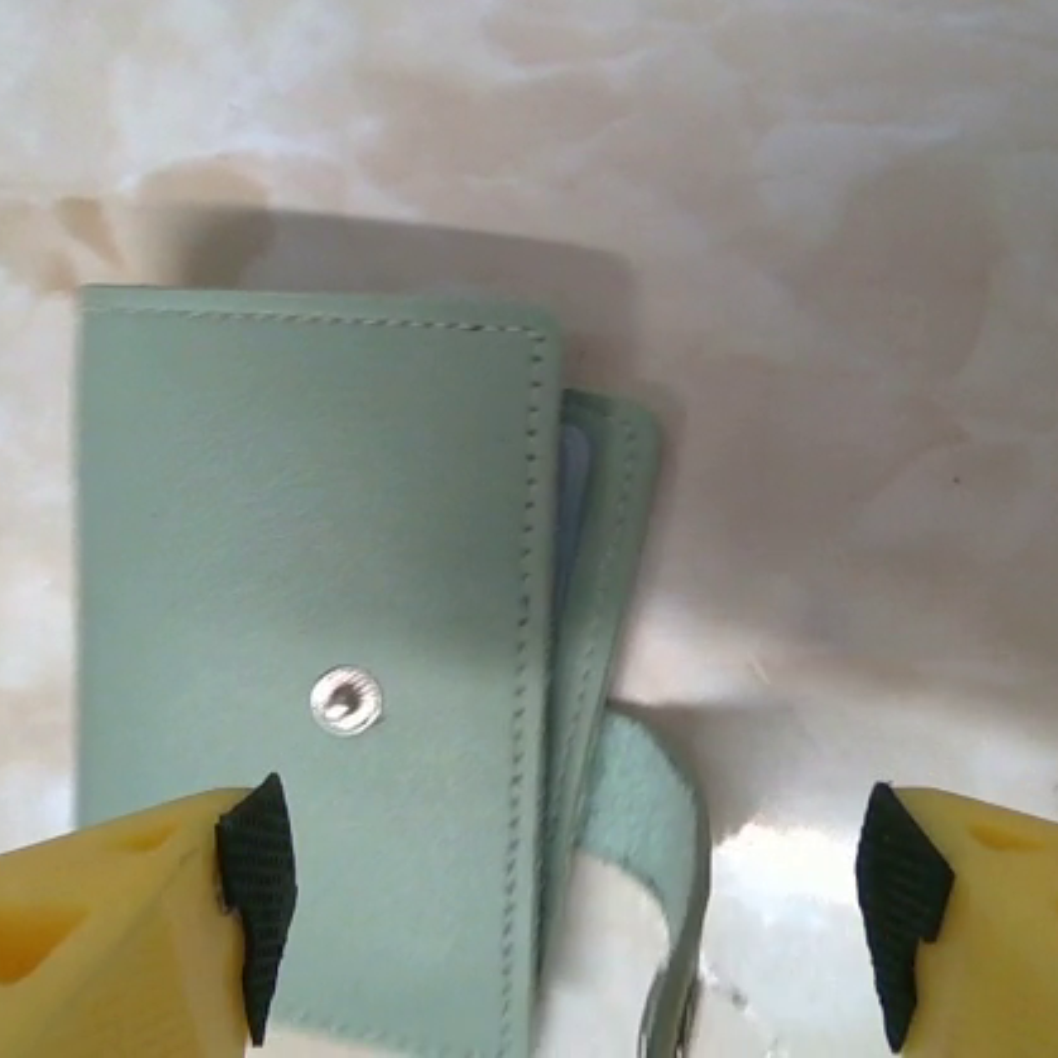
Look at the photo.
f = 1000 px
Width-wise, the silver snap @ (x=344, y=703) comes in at 10 millimeters.
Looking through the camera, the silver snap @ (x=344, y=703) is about 135 millimeters away.
